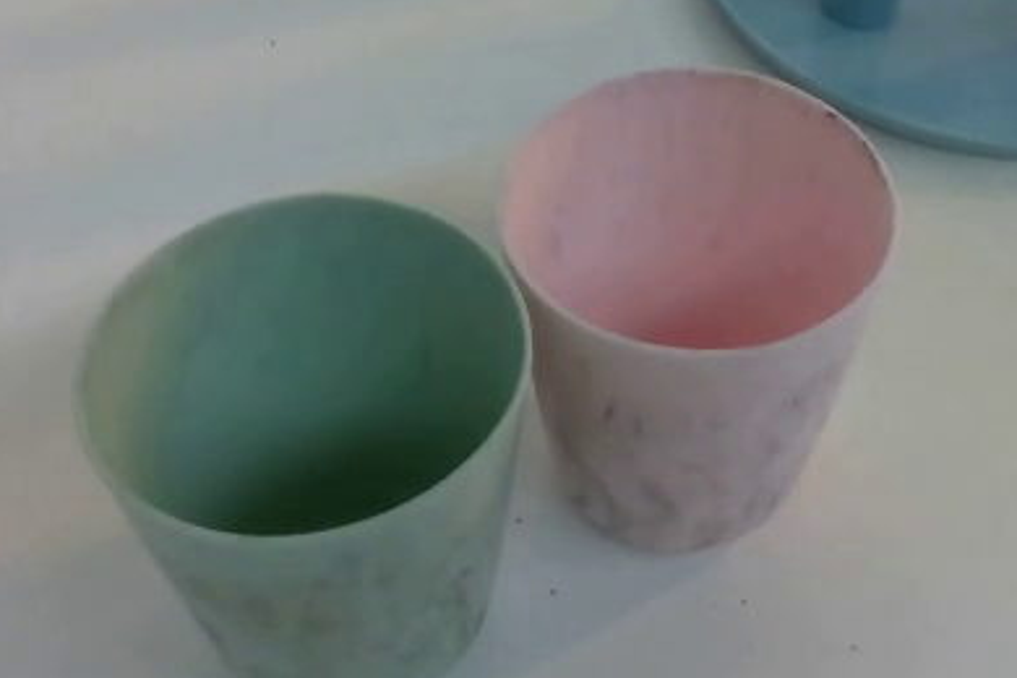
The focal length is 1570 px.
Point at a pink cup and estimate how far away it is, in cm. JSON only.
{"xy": [697, 215], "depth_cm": 34.4}
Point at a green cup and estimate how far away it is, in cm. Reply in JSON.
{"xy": [303, 392], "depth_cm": 32.6}
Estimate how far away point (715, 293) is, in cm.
35.7
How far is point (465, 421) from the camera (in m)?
0.318
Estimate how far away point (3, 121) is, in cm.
43.4
